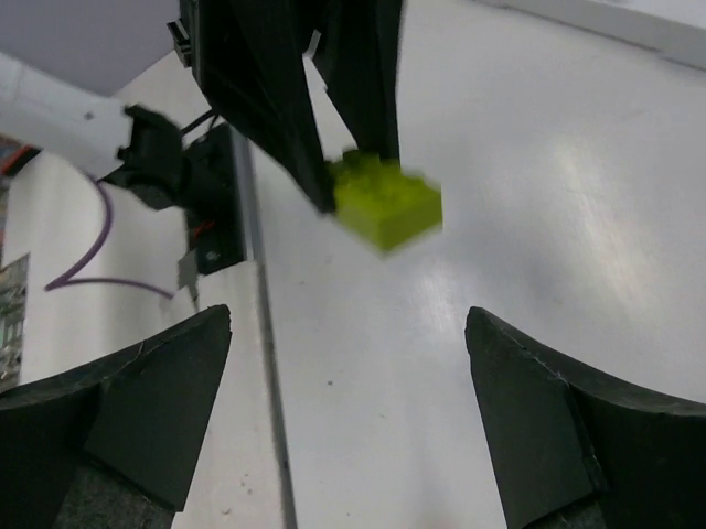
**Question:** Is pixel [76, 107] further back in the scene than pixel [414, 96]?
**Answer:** no

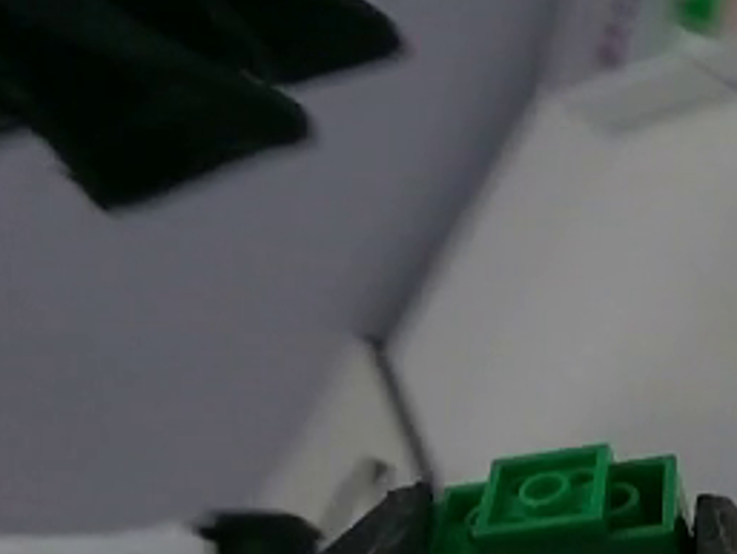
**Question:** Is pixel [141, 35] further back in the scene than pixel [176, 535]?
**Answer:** no

